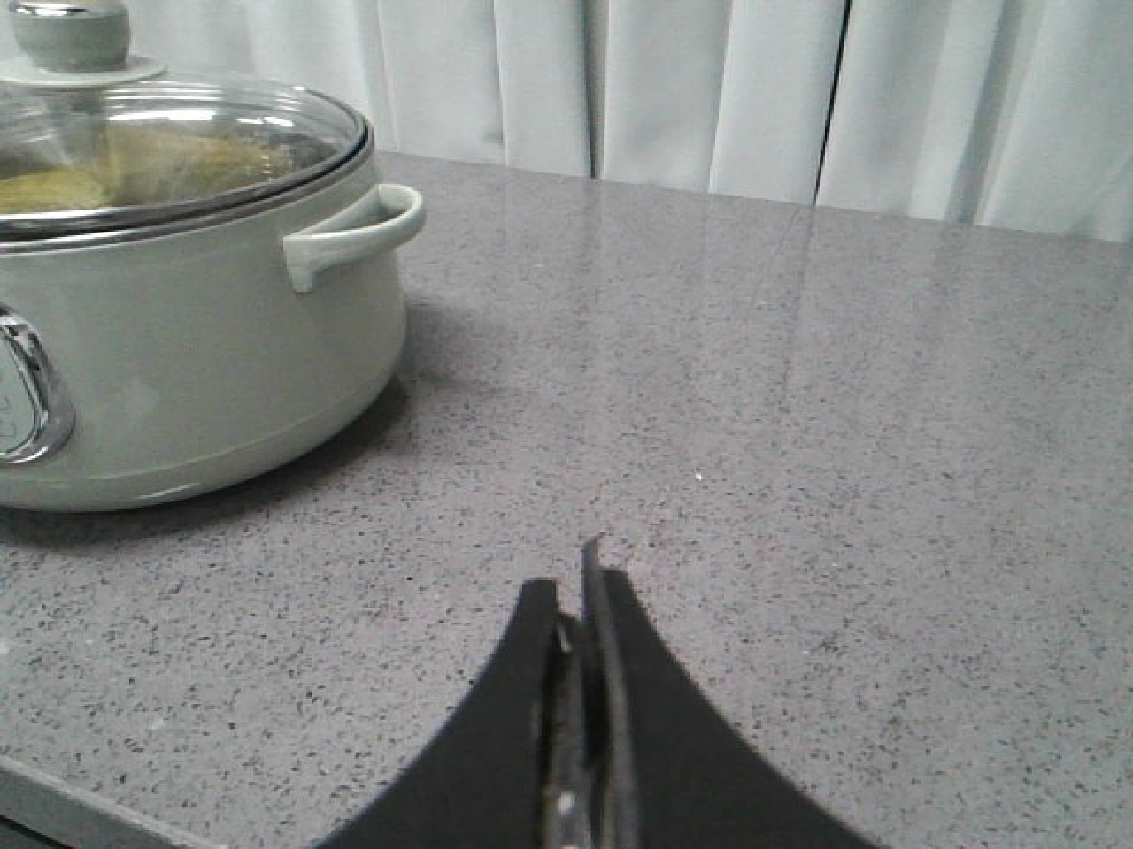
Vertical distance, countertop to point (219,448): 4 centimetres.
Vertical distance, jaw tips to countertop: 17 centimetres.
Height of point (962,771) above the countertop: 0 centimetres.
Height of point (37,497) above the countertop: 3 centimetres.
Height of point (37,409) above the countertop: 7 centimetres.
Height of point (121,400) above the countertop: 7 centimetres.
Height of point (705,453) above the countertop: 0 centimetres.
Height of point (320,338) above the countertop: 7 centimetres.
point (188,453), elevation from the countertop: 4 centimetres.
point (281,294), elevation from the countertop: 10 centimetres.
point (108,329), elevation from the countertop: 10 centimetres.
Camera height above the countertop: 26 centimetres.
